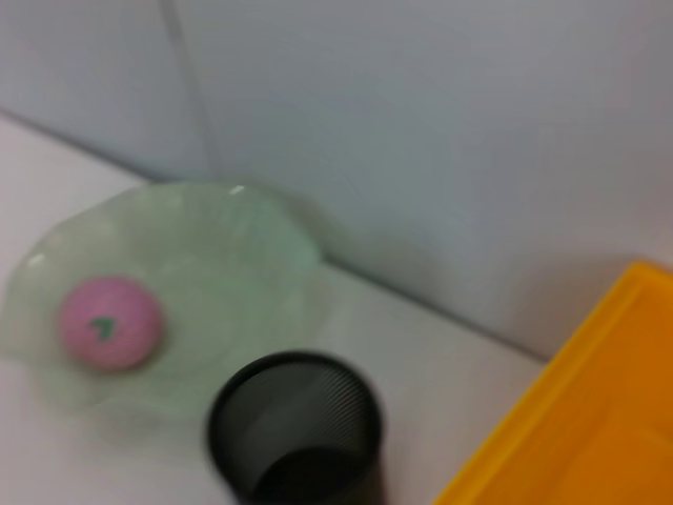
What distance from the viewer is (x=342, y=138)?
419mm

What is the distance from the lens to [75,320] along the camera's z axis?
417 mm

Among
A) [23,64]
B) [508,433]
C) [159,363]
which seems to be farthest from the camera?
[23,64]

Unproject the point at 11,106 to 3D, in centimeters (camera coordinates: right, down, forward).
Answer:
(-36.1, -16.0, 69.7)

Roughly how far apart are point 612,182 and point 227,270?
0.294 metres

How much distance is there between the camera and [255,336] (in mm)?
457

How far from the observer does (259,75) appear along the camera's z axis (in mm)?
433

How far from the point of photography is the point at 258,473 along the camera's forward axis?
14.52 inches

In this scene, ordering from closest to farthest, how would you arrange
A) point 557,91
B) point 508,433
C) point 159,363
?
point 508,433, point 557,91, point 159,363

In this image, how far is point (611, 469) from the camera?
14.63 inches

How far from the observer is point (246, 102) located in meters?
0.457

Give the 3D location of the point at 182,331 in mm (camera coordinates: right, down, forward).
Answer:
(-118, 57, 467)

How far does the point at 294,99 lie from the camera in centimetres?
42.4

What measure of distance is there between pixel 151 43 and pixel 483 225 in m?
0.285

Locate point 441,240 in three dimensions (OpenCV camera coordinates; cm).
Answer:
(6.5, -0.9, 42.2)

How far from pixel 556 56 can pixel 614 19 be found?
31 millimetres

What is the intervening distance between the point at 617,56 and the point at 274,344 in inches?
10.95

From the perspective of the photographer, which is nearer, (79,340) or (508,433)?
(508,433)

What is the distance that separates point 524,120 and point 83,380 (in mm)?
336

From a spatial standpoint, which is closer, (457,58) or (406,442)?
(457,58)

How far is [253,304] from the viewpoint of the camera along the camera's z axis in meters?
0.477

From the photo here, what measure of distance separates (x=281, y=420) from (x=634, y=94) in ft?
0.775
